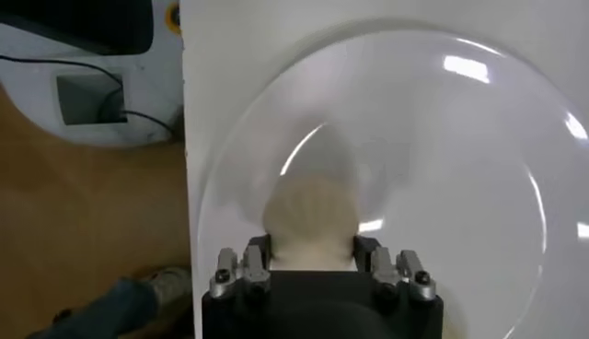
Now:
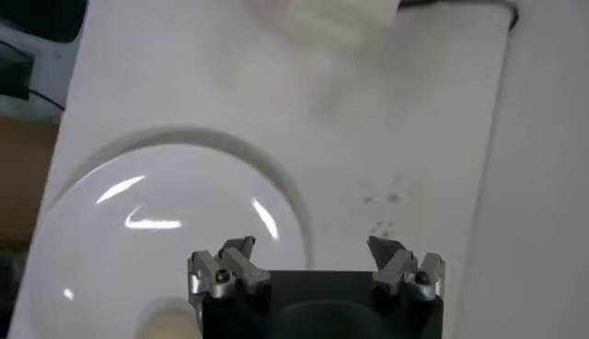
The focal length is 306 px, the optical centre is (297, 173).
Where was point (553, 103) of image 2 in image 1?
out of view
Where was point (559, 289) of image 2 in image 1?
out of view
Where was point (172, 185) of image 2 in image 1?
[352, 116]
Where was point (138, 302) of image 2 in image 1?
hidden
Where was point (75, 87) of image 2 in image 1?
[189, 15]
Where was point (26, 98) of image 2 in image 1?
[125, 120]
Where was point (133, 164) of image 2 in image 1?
[294, 96]
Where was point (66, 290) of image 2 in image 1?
hidden
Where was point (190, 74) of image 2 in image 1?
out of view
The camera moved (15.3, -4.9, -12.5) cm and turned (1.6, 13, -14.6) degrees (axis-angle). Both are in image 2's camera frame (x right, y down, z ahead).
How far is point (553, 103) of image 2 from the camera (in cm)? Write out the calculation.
In image 1: out of view, so can't triangulate
Depth by eye ≈ 40.7 cm
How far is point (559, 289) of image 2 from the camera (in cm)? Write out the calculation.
In image 1: out of view, so can't triangulate
Depth by eye ≈ 35.0 cm
